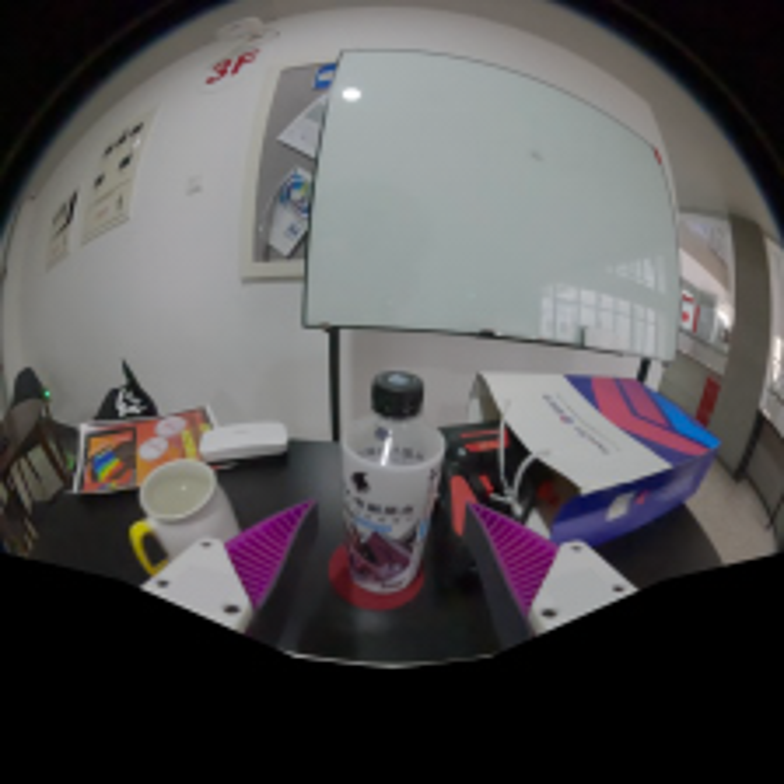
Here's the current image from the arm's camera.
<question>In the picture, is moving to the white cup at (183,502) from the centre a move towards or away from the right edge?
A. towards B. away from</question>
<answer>B</answer>
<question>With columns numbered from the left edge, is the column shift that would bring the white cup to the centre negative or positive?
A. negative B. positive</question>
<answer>B</answer>
